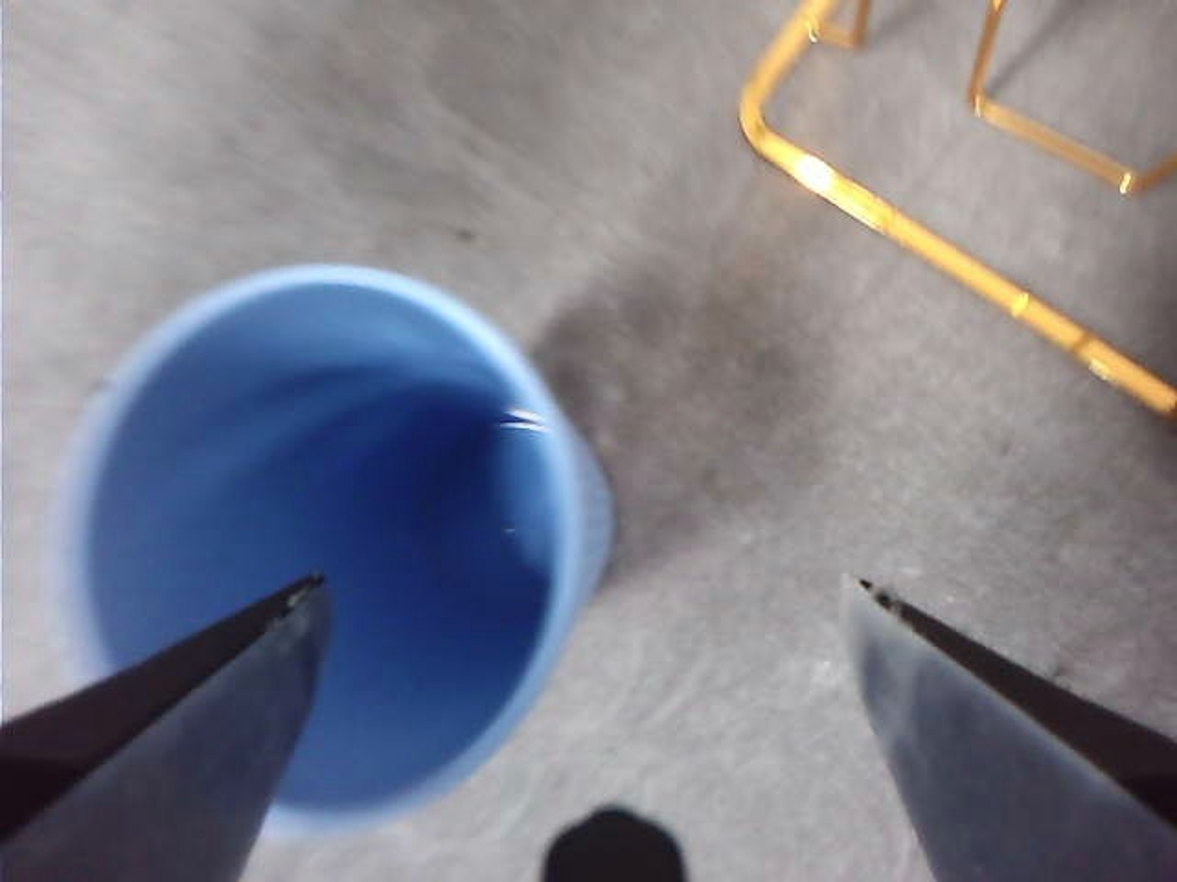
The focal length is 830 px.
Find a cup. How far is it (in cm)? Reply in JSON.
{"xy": [328, 421], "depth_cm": 17.4}
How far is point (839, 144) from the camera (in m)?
0.219
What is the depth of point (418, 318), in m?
0.137
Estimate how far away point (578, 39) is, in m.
0.235
